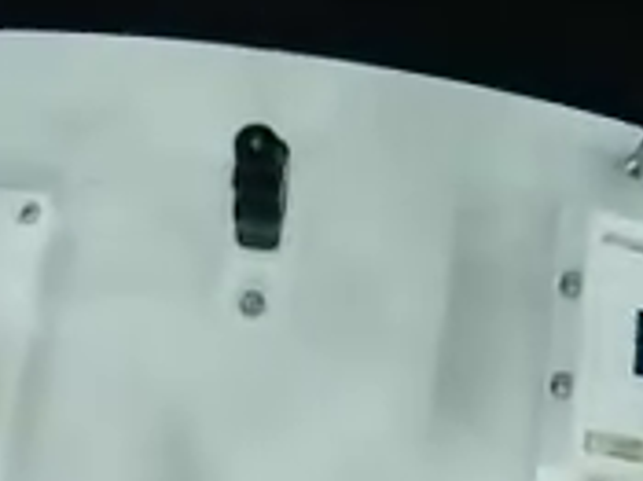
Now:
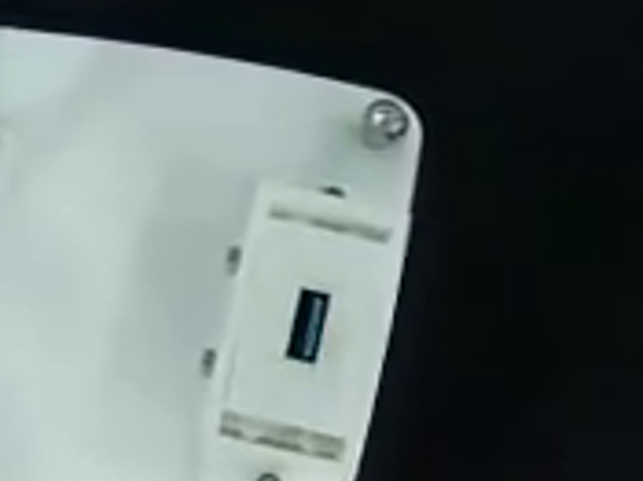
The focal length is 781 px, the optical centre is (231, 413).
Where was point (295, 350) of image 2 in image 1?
[641, 368]
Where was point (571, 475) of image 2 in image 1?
out of view
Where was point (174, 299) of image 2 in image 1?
[491, 326]
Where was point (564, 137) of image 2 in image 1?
out of view
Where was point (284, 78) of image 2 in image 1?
[555, 112]
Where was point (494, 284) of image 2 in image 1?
out of view
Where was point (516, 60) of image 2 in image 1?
out of view
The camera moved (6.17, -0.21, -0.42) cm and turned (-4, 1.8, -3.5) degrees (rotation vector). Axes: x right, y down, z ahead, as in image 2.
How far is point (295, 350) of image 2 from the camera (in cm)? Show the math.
Same point in image 1: (641, 368)
Lens distortion: too large to triangulate
Depth: about 13.7 cm
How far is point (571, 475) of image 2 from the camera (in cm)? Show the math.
Same point in image 1: out of view, so can't triangulate
Depth: about 16.3 cm
